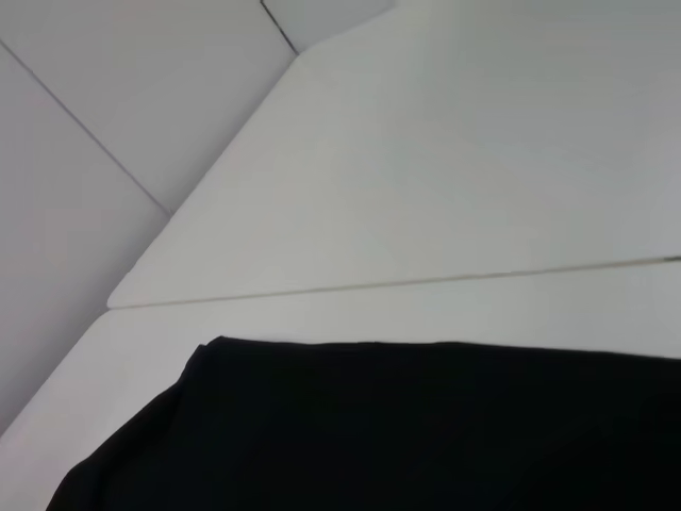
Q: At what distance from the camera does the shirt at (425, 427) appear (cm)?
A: approx. 37.1 cm
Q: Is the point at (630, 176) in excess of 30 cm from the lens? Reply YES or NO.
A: YES
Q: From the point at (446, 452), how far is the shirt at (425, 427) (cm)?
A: approx. 2.5 cm
